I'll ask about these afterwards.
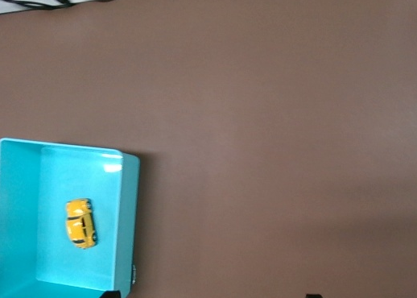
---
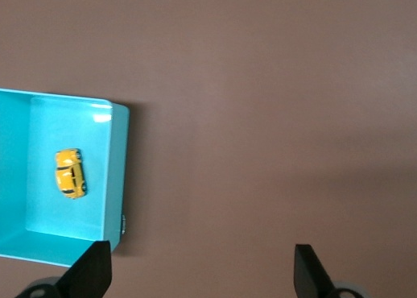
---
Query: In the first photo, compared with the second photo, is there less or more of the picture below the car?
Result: less
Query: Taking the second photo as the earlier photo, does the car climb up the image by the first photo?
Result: no
